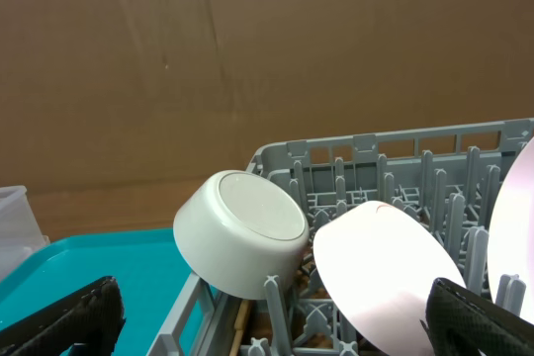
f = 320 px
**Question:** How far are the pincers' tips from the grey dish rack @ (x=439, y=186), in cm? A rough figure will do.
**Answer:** 33 cm.

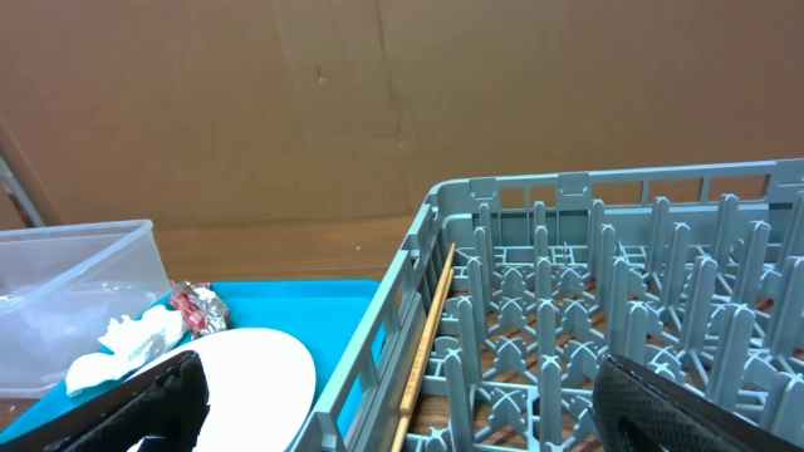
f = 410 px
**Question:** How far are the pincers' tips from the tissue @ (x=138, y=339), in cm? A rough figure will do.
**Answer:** 40 cm.

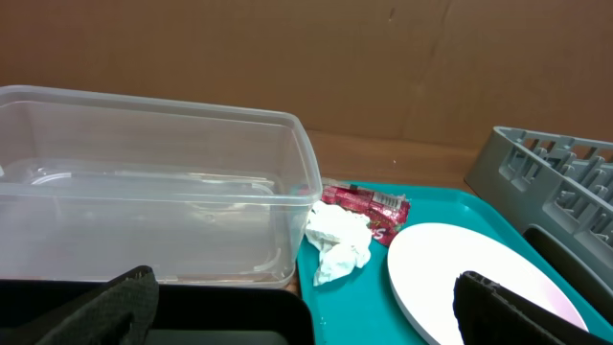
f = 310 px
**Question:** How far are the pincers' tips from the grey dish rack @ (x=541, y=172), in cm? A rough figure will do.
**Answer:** 45 cm.

